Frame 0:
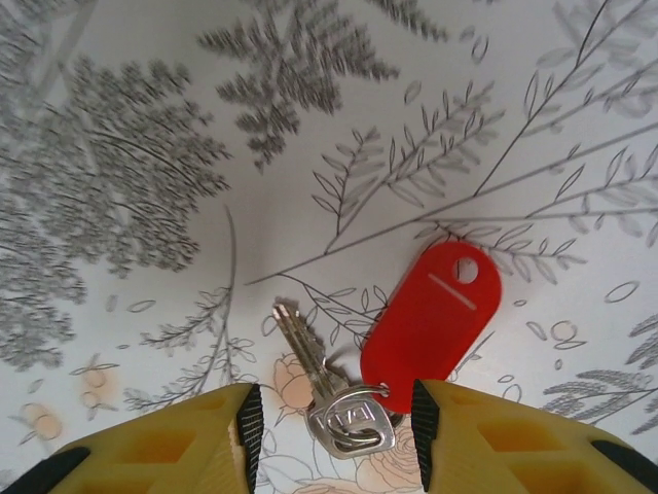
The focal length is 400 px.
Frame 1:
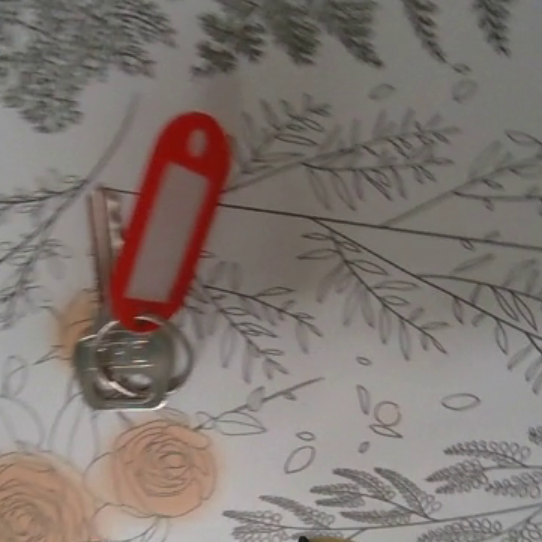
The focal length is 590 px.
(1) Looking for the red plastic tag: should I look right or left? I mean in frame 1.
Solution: left
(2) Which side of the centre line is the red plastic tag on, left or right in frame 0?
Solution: right
